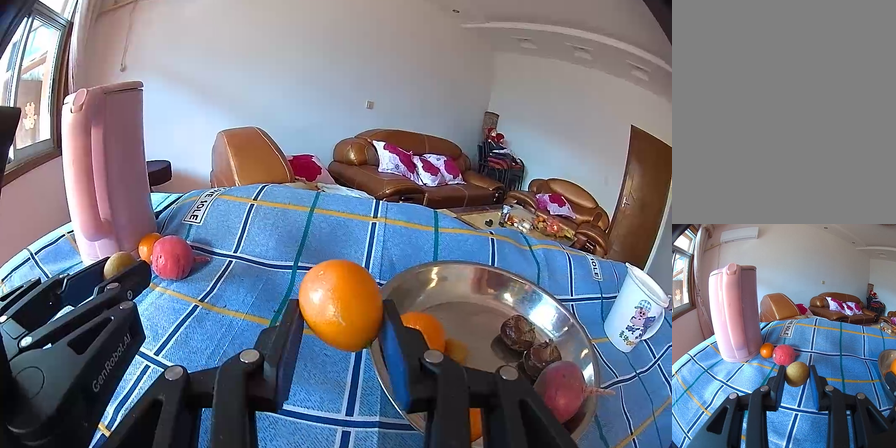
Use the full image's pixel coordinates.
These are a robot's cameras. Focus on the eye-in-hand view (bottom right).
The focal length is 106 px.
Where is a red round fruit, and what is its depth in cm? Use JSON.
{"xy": [784, 354], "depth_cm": 21.8}
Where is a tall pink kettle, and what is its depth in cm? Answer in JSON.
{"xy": [735, 312], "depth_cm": 13.4}
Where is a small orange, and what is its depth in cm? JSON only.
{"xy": [766, 350], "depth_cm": 24.6}
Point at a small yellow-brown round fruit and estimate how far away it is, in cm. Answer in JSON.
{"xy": [797, 373], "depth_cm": 10.5}
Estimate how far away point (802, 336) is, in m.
0.296
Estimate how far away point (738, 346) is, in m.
0.165
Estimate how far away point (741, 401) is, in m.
0.061
